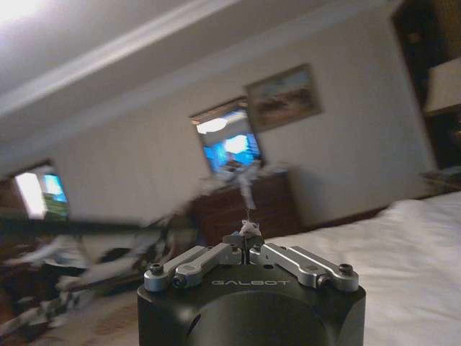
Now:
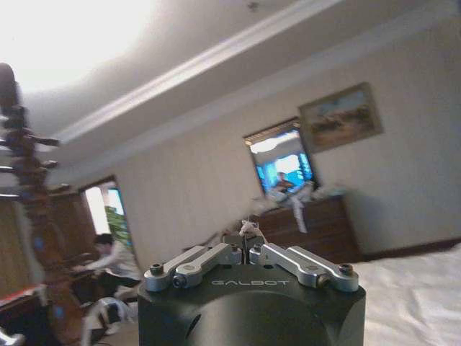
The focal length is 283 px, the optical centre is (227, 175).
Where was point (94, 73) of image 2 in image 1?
[14, 42]
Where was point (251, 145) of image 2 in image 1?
[198, 124]
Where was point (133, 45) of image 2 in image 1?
[62, 11]
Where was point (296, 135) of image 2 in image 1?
[243, 115]
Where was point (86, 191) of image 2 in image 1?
[18, 177]
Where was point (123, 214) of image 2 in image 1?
[65, 201]
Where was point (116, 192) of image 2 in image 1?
[54, 177]
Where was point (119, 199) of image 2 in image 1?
[58, 185]
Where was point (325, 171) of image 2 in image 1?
[271, 149]
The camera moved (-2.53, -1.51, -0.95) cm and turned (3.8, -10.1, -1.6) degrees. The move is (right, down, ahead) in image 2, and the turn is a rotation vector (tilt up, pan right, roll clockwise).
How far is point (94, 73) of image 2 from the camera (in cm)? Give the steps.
In image 1: (14, 42)
Lens distortion: small
With the camera's turn undone = (14, 42) rotated by (-3.8, 10.1, 1.6) degrees = (91, 72)
Parallax in x = 91 - 94 = -3 px, too small to triangulate
Depth by eye ≈ 255.9 cm
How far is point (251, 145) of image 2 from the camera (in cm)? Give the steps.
In image 1: (198, 124)
Lens distortion: small
With the camera's turn undone = (198, 124) rotated by (-3.8, 10.1, 1.6) degrees = (249, 143)
Parallax in x = 249 - 251 = -2 px, too small to triangulate
Depth by eye ≈ 376.7 cm
